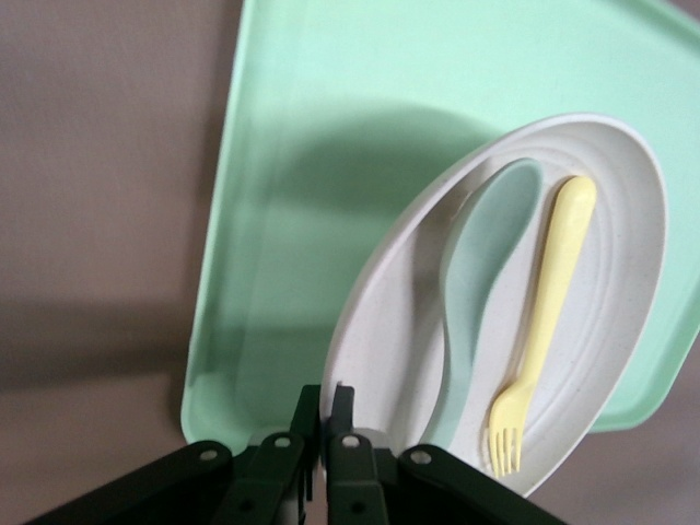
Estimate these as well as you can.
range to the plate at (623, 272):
19.6 centimetres
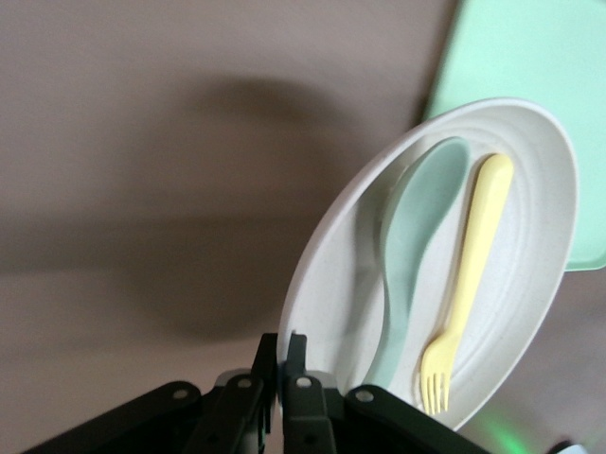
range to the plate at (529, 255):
21.3 centimetres
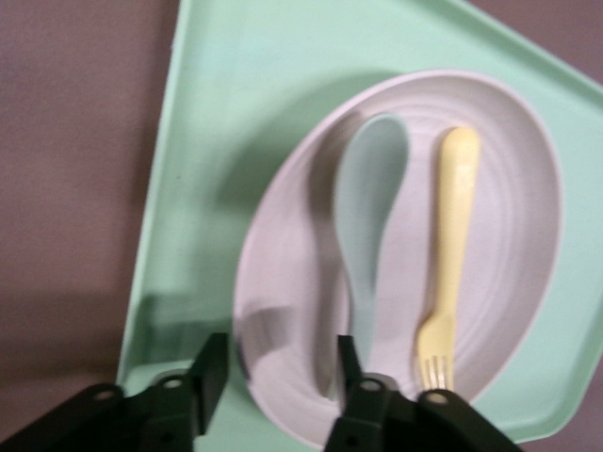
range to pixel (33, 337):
13.8 centimetres
